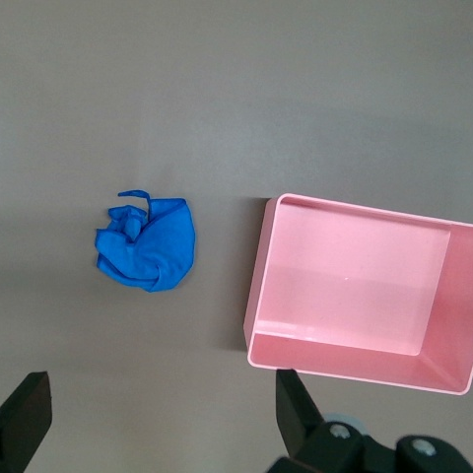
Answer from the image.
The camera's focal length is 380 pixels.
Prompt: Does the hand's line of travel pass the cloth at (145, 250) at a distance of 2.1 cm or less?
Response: no

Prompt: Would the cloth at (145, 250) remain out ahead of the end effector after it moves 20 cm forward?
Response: yes

